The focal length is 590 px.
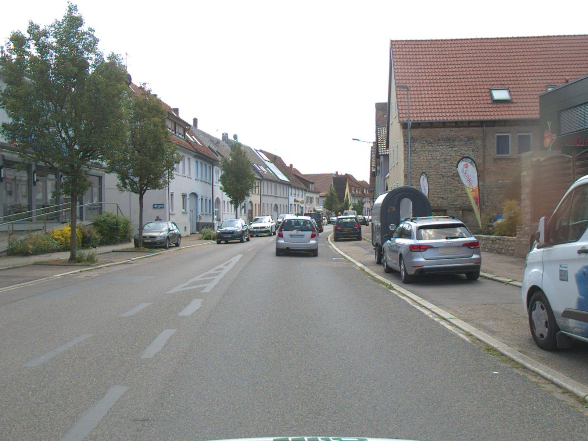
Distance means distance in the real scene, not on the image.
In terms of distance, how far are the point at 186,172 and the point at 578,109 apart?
2975 centimetres

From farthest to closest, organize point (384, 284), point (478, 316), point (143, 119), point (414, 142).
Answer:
point (414, 142)
point (143, 119)
point (384, 284)
point (478, 316)

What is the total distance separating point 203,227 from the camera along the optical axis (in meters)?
45.7

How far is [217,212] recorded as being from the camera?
202 ft

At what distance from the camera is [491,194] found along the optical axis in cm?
3610

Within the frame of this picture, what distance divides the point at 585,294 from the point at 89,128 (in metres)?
19.5

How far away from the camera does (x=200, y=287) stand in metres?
12.9

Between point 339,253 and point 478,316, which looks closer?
point 478,316

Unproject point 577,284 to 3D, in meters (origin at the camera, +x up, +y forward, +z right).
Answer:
(-0.64, 6.26, 2.97)

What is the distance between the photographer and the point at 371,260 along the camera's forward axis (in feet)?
65.2

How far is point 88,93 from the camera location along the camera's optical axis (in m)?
21.0

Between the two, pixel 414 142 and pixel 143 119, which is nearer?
pixel 143 119

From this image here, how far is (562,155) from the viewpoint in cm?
1623

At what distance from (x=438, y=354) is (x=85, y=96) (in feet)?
57.2

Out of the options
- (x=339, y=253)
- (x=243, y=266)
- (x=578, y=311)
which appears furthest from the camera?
(x=339, y=253)

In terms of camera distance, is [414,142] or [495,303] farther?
[414,142]

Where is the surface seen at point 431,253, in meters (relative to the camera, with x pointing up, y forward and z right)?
(-0.71, 13.27, 3.07)

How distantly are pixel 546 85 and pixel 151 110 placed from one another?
81.7 feet

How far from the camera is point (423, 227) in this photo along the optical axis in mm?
13643

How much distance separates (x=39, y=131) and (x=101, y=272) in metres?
6.12

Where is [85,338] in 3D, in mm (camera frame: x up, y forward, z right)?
(-1467, 7721, -2721)

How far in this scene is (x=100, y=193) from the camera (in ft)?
125

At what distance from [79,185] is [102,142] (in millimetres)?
2191
